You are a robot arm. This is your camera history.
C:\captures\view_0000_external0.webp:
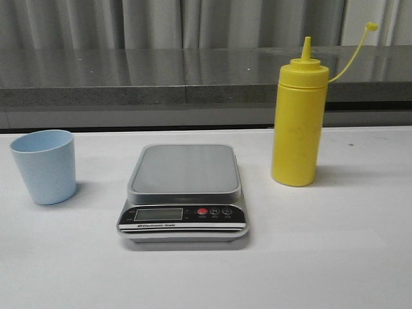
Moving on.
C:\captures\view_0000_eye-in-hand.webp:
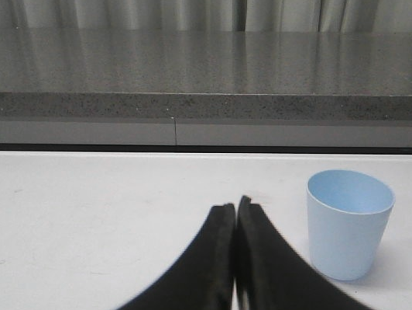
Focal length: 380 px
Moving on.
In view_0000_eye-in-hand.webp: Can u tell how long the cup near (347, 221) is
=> About 10.3 cm.
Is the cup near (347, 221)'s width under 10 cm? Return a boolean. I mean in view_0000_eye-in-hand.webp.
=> True
